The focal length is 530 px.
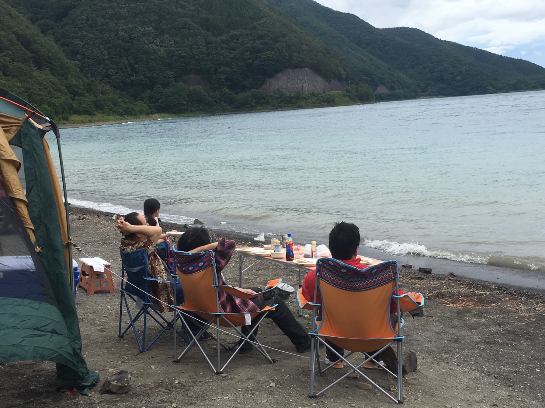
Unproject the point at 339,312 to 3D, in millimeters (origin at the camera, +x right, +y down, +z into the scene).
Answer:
(428, 695, 3391)

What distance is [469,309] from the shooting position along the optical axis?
221 inches

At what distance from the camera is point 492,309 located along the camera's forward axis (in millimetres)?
5617

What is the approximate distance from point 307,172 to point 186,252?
17.4 m

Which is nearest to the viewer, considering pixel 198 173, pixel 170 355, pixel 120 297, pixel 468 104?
pixel 170 355

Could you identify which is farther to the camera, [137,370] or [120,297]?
[120,297]

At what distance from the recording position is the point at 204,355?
3.97 metres

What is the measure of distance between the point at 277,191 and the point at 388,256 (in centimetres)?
823

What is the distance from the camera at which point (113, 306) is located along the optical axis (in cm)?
556

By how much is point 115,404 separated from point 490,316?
3785mm

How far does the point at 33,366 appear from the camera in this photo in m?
3.88

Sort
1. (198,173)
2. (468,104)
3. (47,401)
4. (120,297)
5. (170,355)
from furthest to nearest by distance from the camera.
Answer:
1. (468,104)
2. (198,173)
3. (120,297)
4. (170,355)
5. (47,401)

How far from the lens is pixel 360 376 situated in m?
3.76

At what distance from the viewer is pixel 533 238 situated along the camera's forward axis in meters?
9.37

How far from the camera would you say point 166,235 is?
5.37 meters

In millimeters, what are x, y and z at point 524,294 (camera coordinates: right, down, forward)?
(3020, 1086, 6359)

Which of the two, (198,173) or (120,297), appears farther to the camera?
(198,173)

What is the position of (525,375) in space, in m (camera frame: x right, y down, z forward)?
(1.85, 1.25, 3.87)

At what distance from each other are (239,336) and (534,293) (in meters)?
3.93

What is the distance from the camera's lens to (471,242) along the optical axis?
9.38m

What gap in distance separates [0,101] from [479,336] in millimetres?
4255

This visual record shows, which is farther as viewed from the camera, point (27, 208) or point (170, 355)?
point (170, 355)

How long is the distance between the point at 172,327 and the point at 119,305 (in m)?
1.28
